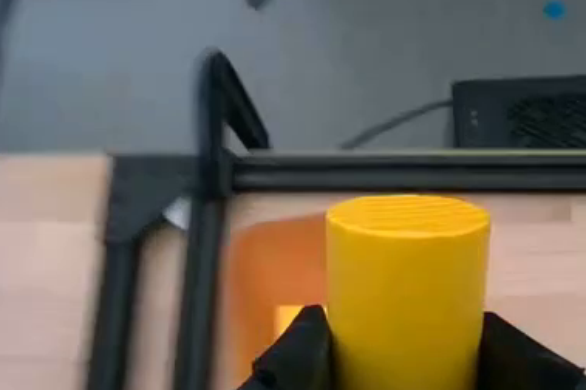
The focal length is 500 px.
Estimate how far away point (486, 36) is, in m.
1.295
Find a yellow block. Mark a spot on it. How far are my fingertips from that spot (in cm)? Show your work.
Where the fingertips would meet: pixel (404, 345), depth ~ 11.0 cm
Yellow block: pixel (407, 359), depth ~ 8.3 cm
Ahead = object depth - fingertip depth = 8.3 - 11.0 = -2.7 cm
Right of the fingertips ~ -0.2 cm
Down from the fingertips ~ -0.2 cm
Total distance = sqrt(ahead**2 + right**2 + down**2) = sqrt((-2.7)**2 + (-0.2)**2 + (-0.2)**2) = 2.7 cm
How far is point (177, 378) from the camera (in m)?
0.293
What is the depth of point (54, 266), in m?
0.340
